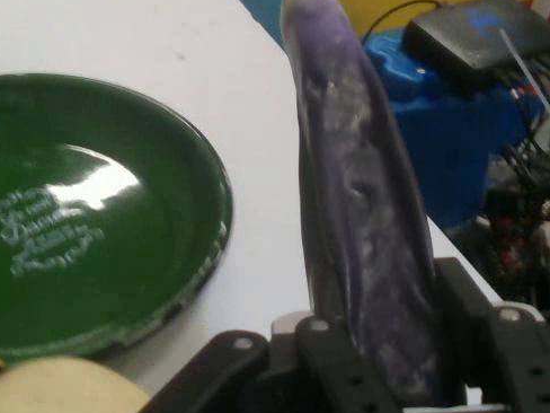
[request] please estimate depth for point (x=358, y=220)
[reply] about 174 millimeters
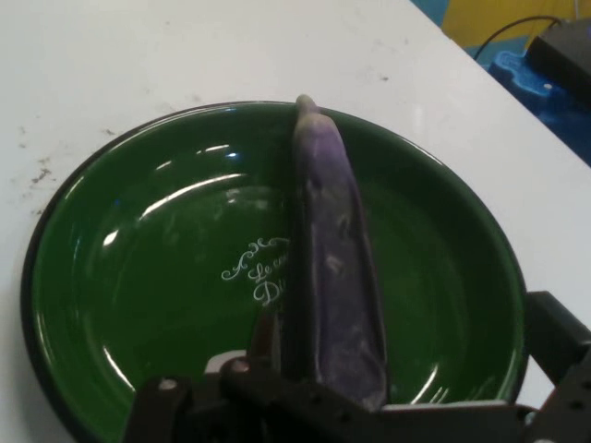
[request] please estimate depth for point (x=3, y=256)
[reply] about 272 millimeters
